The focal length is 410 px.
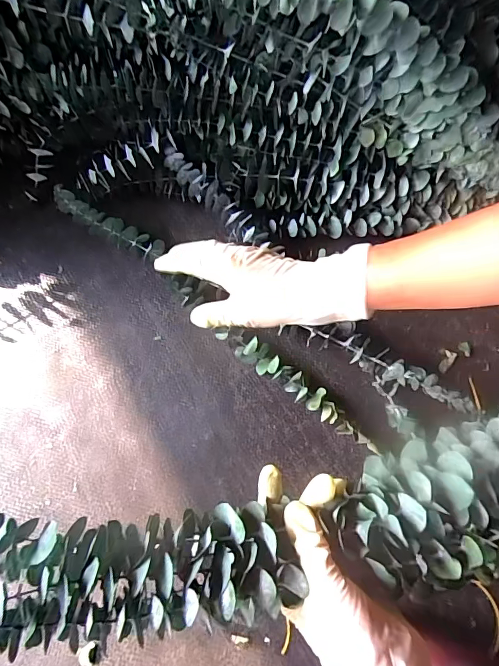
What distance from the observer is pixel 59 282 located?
51.1 centimetres

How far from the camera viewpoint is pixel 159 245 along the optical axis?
50.3cm

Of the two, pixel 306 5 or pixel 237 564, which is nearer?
pixel 237 564

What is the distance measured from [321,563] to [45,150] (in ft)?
1.755

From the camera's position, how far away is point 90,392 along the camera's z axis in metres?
0.473

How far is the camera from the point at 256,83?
42.8 cm

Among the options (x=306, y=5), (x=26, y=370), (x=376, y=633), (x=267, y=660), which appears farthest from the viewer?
(x=26, y=370)

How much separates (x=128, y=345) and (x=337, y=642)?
0.356m

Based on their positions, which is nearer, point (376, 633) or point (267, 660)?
point (376, 633)

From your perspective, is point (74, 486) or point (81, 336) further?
point (81, 336)

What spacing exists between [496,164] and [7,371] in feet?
1.971

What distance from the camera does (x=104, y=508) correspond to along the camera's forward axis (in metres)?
0.438

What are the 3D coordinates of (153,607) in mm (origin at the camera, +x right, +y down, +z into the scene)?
(-56, 161, 240)

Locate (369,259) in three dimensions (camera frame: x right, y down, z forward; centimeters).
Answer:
(9.0, -5.5, 30.6)

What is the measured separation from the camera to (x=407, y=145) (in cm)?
45.0

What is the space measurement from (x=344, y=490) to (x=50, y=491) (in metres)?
0.321

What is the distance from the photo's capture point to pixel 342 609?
0.250 m

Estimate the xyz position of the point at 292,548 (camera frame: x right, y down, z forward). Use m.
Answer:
(0.030, 0.148, 0.282)

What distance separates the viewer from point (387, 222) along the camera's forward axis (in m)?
0.513

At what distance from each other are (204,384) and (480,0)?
1.647 feet

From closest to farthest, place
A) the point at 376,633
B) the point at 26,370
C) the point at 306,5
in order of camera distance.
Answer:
1. the point at 376,633
2. the point at 306,5
3. the point at 26,370

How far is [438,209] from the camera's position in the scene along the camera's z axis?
0.505 metres

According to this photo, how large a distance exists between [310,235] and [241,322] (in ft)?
0.706
